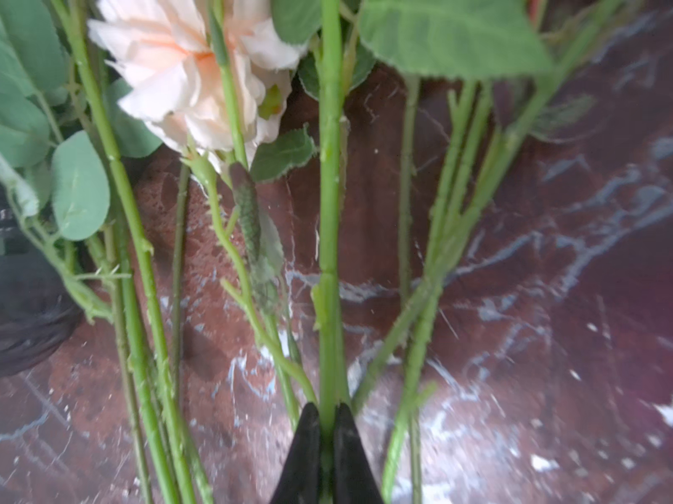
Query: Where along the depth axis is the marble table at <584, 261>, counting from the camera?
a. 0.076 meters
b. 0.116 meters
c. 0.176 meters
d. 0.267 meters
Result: b.
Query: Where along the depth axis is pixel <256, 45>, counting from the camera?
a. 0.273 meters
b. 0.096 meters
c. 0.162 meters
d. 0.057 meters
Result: b.
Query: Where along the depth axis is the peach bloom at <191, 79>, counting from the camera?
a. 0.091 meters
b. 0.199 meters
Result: a.
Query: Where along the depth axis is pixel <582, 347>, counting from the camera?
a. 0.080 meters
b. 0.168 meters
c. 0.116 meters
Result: c.
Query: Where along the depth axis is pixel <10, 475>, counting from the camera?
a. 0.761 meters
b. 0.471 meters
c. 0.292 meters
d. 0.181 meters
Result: d.
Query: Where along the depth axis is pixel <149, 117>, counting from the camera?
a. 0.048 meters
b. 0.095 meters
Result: b.
